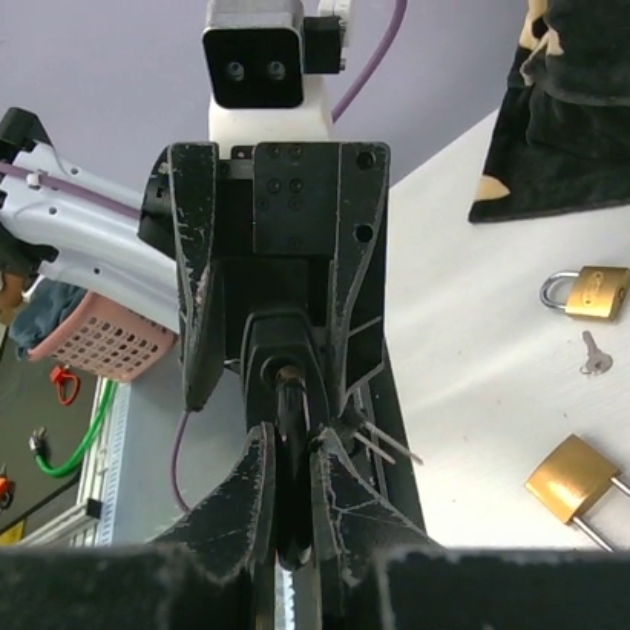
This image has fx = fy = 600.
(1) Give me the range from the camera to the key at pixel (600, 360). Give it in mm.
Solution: 489mm.
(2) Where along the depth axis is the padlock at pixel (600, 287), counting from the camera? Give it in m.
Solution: Roughly 0.500m from the viewpoint.
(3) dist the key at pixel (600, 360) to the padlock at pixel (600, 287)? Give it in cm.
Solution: Best guess: 6.3cm.
